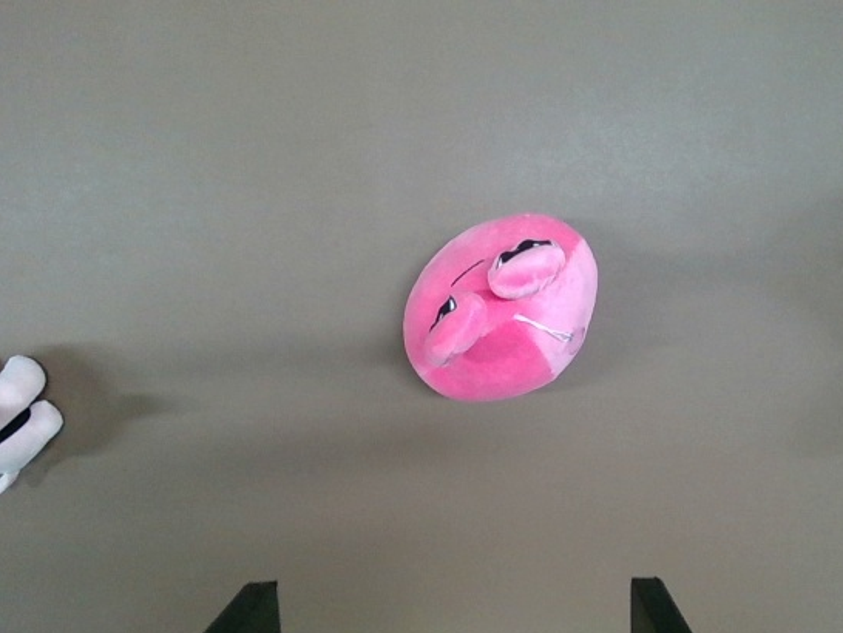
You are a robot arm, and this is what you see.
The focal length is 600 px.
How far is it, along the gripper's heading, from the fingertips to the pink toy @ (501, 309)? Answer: 12.1 in.
